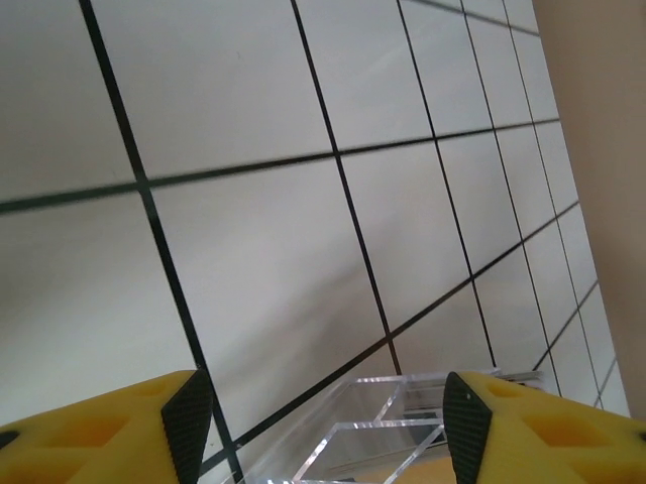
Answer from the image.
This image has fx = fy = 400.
the spot at pixel (34, 227) camera range: 4.5 inches
depth of the spot at pixel (607, 460): 2.2 inches
estimated depth of the spot at pixel (297, 216): 7.1 inches
nearer to lens (the spot at pixel (107, 229) / the spot at pixel (596, 120)): the spot at pixel (107, 229)
depth of the spot at pixel (610, 83): 18.6 inches
distance the spot at pixel (297, 216) to the spot at pixel (607, 460): 5.6 inches
the spot at pixel (459, 202) depth from viewpoint: 11.1 inches
measured distance the spot at pixel (459, 202) to the spot at pixel (610, 83): 13.9 inches
